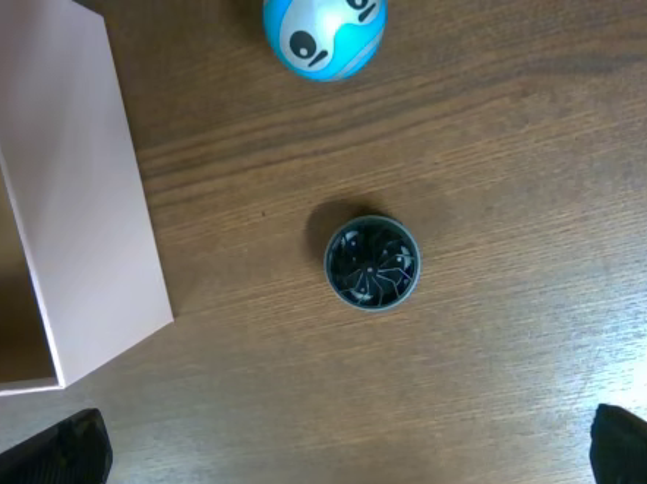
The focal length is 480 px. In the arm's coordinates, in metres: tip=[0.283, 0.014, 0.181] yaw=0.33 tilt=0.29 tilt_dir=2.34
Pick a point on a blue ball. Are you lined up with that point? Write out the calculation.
Blue ball: pixel (322, 31)
Where the gripper would land: (377, 276)
Offset right in the image ≈ -0.026 m
Offset up in the image ≈ 0.117 m
Image right, in the arm's axes = (cos(yaw), sin(yaw)) = (cos(0.33), sin(0.33)) = (0.946, 0.324)
Image up, in the arm's axes = (-sin(yaw), cos(yaw)) = (-0.324, 0.946)
Move = offset right × image right + offset up × image up = -0.026 × (0.946, 0.324) + 0.117 × (-0.324, 0.946) = (-0.063, 0.102) m
Target = tip + move = (0.283, 0.014) + (-0.063, 0.102) = (0.220, 0.116) m
Distance to move = √((-0.063)² + 0.102²) = 0.120 m
Lined up (within 0.02 m)? 0.120 ≥ 0.02, so no
